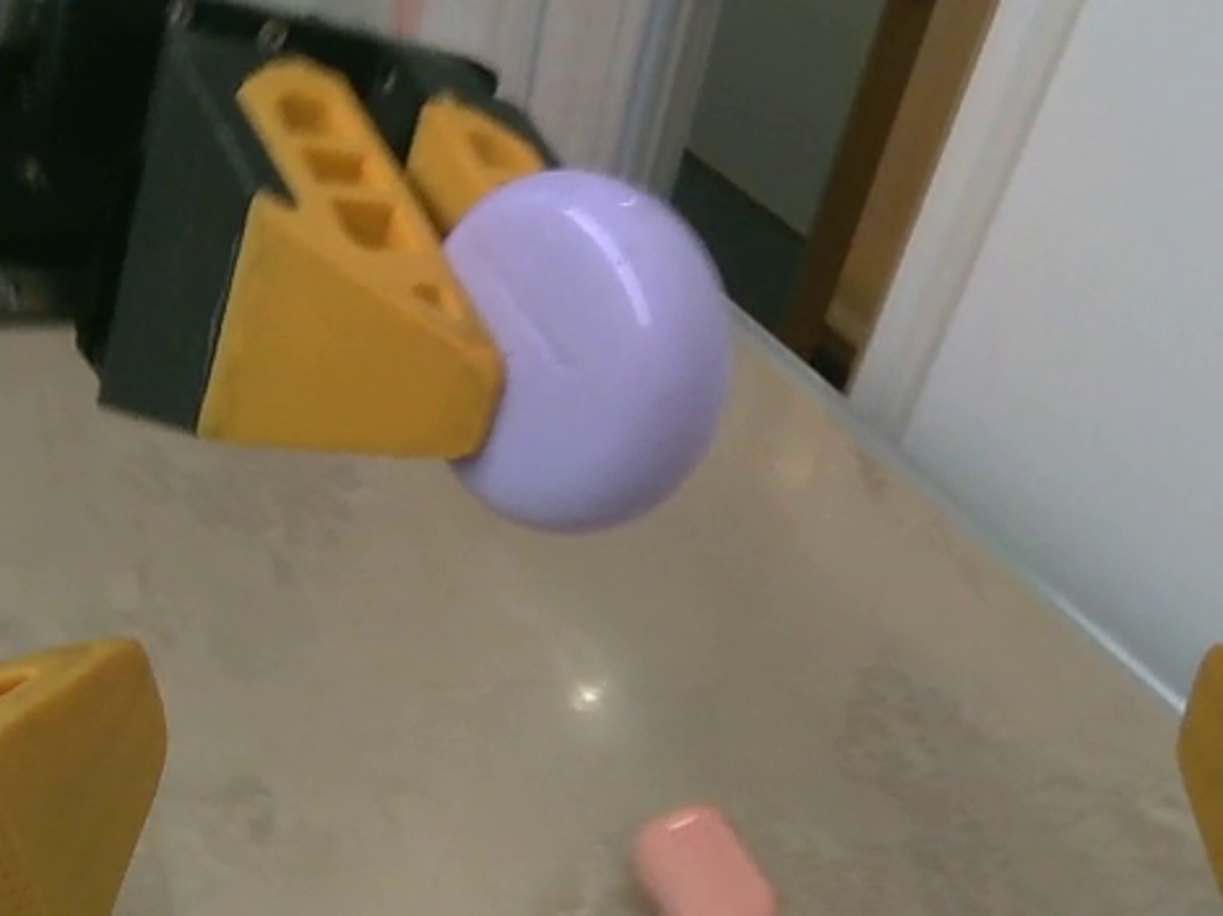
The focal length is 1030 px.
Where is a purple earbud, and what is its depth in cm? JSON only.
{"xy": [591, 282], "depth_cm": 13.0}
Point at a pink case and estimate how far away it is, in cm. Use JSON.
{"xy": [711, 893], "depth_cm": 40.1}
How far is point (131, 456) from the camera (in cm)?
56.2
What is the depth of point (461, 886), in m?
0.401
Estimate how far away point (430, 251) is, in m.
0.144
